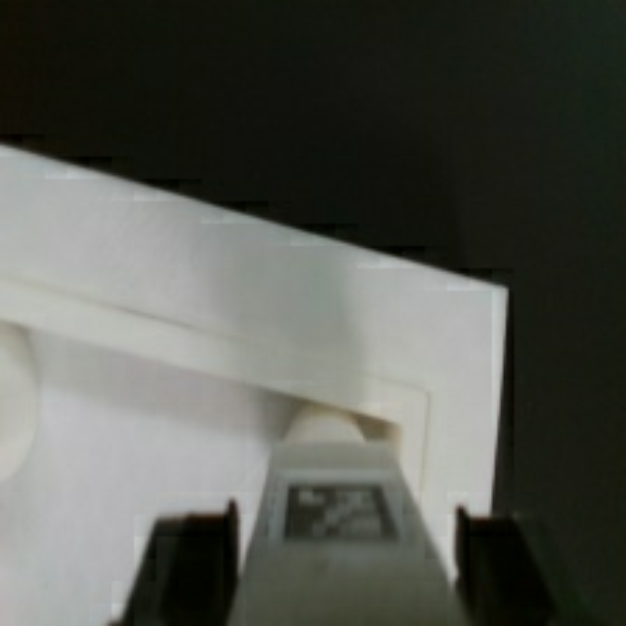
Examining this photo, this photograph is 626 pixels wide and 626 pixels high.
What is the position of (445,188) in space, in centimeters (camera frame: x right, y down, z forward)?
(4.5, -2.4, 15.5)

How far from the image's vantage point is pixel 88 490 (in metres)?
0.149

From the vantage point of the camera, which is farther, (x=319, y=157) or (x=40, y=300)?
(x=319, y=157)

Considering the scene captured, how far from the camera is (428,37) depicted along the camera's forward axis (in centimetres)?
15.4

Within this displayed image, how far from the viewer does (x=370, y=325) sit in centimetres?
12.7

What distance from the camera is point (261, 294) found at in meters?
0.125

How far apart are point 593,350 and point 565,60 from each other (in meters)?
0.059

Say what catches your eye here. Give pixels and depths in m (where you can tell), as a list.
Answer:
- round socket (331,423): 0.132 m
- leg (342,526)

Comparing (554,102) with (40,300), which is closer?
(40,300)

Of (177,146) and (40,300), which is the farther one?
(177,146)

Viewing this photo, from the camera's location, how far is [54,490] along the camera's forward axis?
0.489ft

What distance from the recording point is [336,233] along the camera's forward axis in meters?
0.154

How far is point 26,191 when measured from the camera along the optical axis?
12.2 centimetres

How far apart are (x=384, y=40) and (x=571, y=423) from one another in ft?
0.335

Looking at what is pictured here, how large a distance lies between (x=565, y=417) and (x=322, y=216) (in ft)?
0.317

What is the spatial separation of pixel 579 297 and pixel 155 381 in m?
0.150

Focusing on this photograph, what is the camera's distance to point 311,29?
152 mm

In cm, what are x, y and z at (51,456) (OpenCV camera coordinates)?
(-8.9, 2.8, 14.9)
